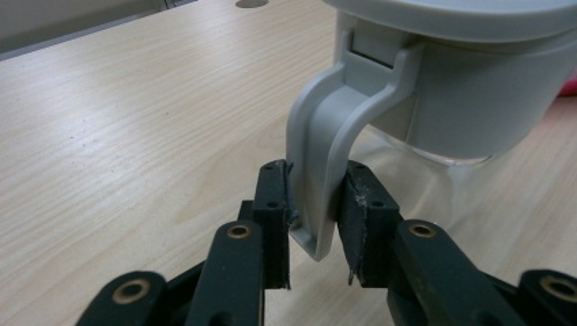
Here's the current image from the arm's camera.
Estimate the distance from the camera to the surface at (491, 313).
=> roughly 48 mm
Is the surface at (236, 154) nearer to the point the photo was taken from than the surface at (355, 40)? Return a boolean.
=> false
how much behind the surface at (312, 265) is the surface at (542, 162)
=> roughly 40 mm
